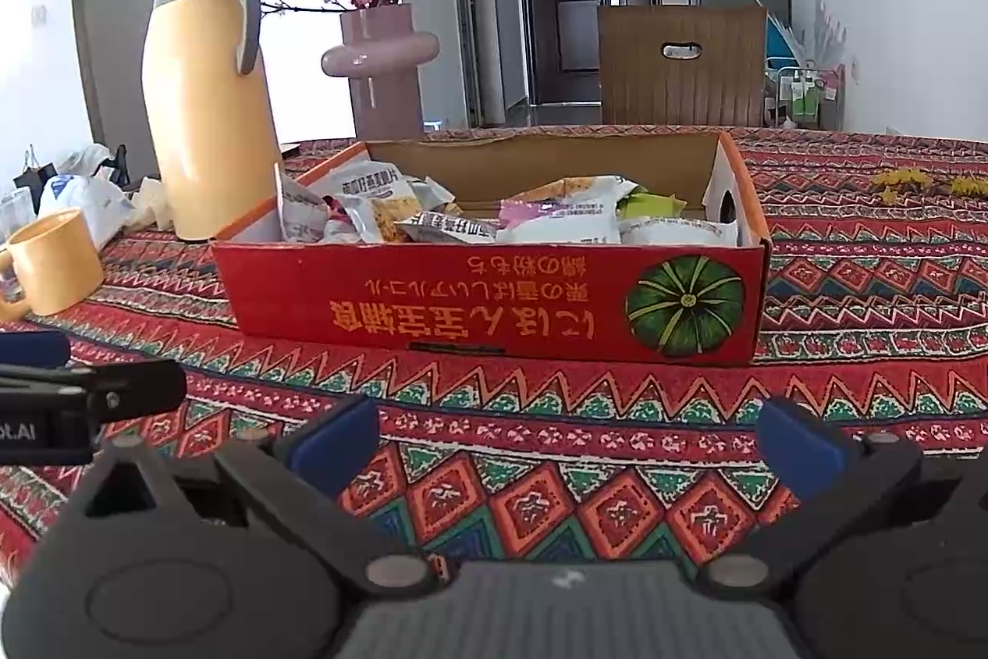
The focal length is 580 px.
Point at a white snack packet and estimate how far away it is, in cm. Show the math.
Position in the image: (428, 226)
Edges: (398, 226), (498, 229)
Span in the image = sqrt((498 - 398)^2 + (229 - 226)^2) = 100 px
Actual span ≈ 5.9 cm
Distance = focal length * actual span / span in the image = 580 * 5.9 / 100 = 34.2 cm
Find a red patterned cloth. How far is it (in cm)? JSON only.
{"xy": [943, 322], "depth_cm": 30.9}
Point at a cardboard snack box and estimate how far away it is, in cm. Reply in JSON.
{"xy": [570, 301], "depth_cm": 28.7}
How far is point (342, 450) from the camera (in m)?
0.106
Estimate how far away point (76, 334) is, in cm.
34.5
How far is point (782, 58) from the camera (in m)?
2.208
